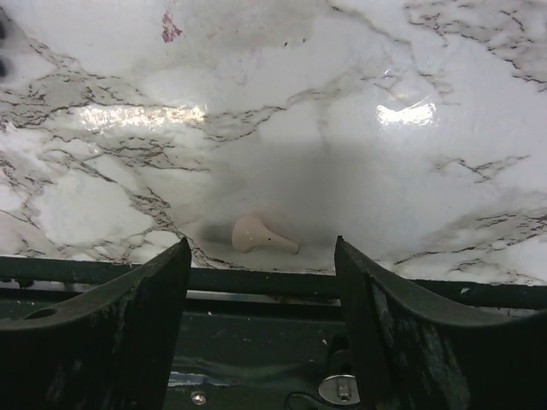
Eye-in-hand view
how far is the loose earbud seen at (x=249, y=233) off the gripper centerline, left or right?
Left 6mm
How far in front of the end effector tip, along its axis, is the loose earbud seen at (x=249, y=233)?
11mm
